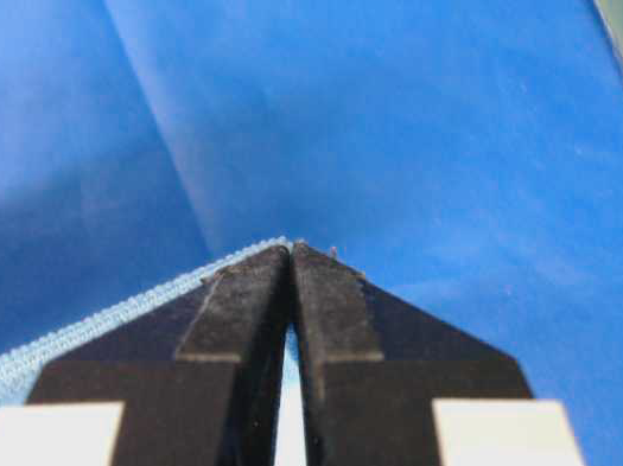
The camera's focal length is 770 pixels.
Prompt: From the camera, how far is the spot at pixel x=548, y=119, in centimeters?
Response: approx. 28.6 cm

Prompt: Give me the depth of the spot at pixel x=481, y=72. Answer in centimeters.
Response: approx. 28.6 cm

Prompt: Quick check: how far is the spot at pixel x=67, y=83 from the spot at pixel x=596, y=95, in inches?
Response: approx. 7.6 in

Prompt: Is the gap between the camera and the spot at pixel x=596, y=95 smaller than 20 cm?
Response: no

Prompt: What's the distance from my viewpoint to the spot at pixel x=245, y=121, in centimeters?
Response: approx. 27.1 cm

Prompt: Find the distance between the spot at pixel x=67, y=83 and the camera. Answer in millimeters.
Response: approx. 265 mm

